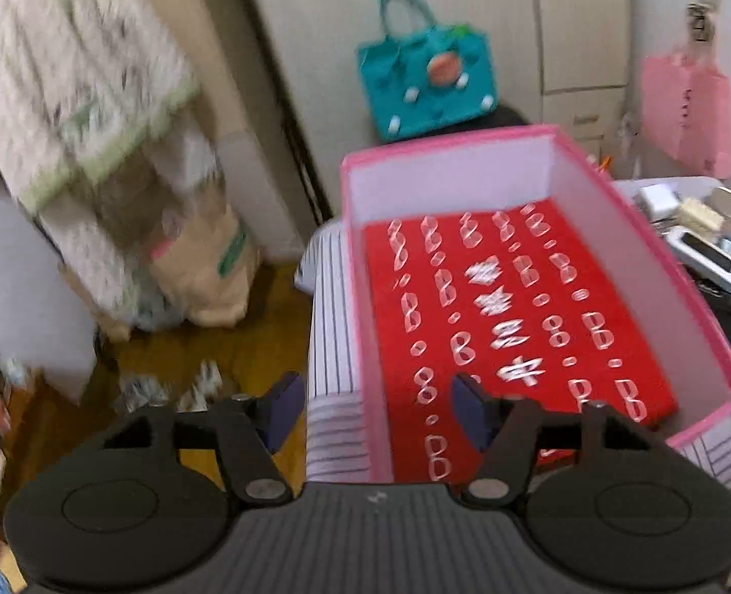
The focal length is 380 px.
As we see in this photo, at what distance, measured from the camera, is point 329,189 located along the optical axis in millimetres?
1125

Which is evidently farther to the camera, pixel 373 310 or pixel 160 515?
pixel 373 310

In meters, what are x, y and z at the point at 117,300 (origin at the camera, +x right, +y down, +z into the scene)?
(-0.574, 0.010, 0.753)

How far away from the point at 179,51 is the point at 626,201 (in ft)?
3.312

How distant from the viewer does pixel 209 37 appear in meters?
0.803

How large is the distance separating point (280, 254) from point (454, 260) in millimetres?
1144

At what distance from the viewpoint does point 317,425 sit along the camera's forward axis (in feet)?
0.938

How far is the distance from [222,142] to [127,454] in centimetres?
118.9

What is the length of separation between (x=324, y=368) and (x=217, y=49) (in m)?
0.976

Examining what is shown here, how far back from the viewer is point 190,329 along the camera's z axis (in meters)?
1.315

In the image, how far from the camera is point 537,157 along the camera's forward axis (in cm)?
32.4

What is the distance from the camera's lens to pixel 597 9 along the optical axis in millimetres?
706

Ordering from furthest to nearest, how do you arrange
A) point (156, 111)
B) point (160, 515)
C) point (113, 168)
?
point (156, 111)
point (113, 168)
point (160, 515)

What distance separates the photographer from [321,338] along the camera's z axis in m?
0.346

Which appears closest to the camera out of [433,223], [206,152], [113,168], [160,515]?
[160,515]

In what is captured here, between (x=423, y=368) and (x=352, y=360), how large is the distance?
0.070m

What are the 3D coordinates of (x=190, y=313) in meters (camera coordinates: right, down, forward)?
(-0.515, 0.049, 1.042)

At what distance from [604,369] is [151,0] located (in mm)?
1199

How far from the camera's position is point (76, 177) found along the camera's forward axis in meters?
0.589

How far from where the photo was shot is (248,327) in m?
1.265

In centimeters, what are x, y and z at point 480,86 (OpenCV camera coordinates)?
(26.5, -48.4, 75.8)

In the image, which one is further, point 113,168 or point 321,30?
point 321,30
